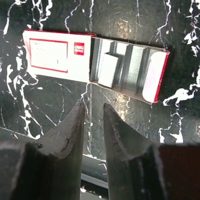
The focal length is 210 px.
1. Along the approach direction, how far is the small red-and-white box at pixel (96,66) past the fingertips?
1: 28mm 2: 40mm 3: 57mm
2
